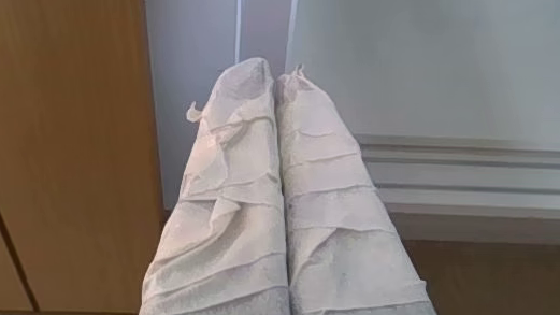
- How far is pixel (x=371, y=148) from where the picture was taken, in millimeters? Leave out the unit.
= 917
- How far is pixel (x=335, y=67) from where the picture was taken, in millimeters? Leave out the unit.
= 1035
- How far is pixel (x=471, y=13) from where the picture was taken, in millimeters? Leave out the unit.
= 1126
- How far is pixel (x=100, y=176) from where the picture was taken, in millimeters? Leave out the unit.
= 618
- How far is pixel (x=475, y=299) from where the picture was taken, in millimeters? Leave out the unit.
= 889
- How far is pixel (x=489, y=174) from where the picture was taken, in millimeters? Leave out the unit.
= 933
